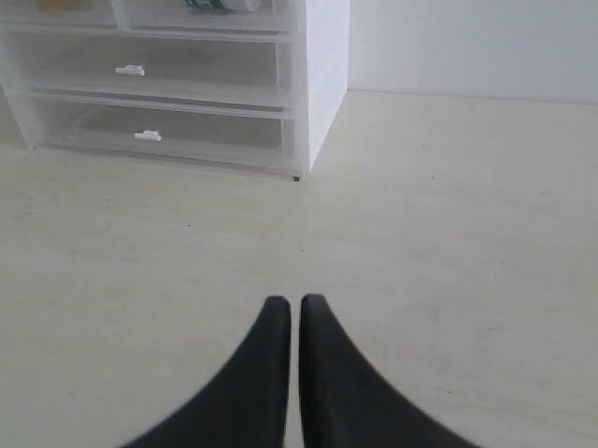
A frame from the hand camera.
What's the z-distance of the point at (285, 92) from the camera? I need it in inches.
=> I'd estimate 17.4 inches.
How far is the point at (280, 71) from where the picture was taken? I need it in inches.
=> The camera is 16.9 inches from the point at (280, 71).
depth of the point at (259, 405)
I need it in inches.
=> I'd say 2.7 inches.
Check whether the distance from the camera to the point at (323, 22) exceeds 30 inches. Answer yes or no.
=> No.
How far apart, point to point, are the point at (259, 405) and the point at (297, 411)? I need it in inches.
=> Somewhere around 1.7 inches.
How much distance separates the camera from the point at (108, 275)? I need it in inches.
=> About 14.9 inches from the camera.
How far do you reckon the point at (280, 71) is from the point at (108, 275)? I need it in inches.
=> It's about 9.2 inches.
